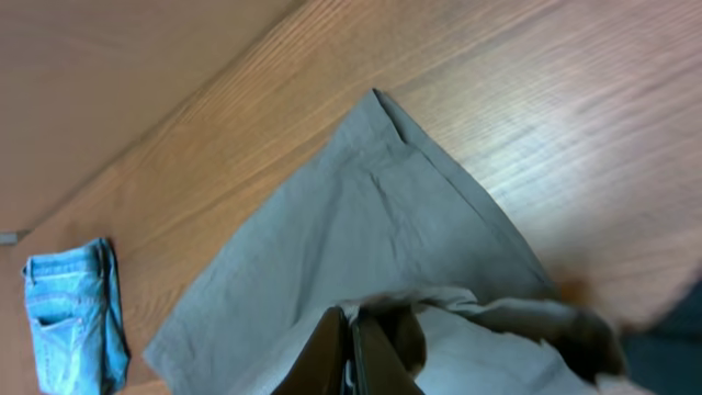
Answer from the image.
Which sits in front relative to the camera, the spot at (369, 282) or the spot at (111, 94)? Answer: spot at (369, 282)
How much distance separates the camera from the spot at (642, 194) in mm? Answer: 269
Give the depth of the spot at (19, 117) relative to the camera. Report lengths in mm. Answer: 433
